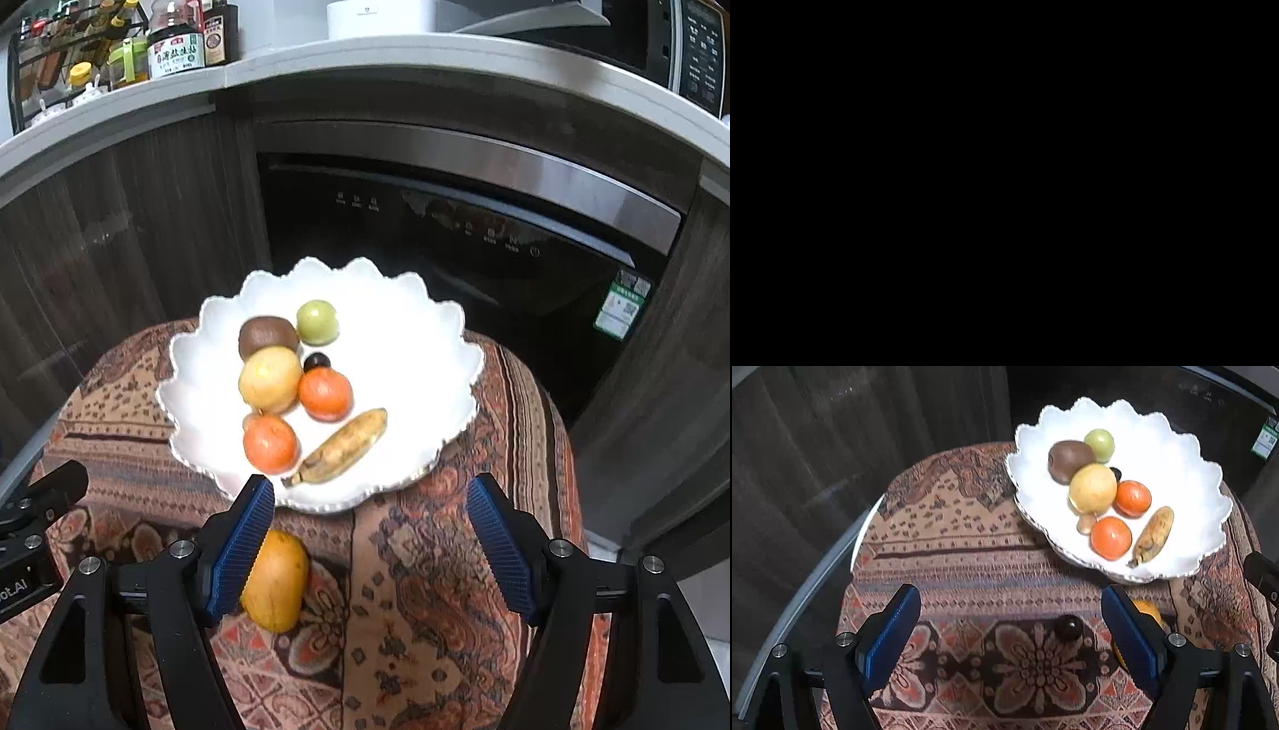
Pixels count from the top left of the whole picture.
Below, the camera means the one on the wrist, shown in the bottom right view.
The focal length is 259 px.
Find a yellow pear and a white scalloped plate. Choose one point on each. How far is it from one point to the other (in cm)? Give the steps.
Yellow pear: pixel (1093, 488), depth ≈ 27.0 cm
White scalloped plate: pixel (1181, 467), depth ≈ 30.8 cm
Offset across the image ≈ 16.2 cm
Depth offset = 30.8 − 27.0 = 3.8 cm
Total distance = √(offset across the image² + depth offset²) = √(16.2² + 3.8²) = 16.6 cm
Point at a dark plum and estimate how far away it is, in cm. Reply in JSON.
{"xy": [1068, 627], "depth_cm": 21.8}
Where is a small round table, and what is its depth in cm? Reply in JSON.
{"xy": [971, 551], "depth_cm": 29.5}
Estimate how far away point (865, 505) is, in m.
0.407
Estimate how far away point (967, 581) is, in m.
0.273
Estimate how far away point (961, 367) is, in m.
0.459
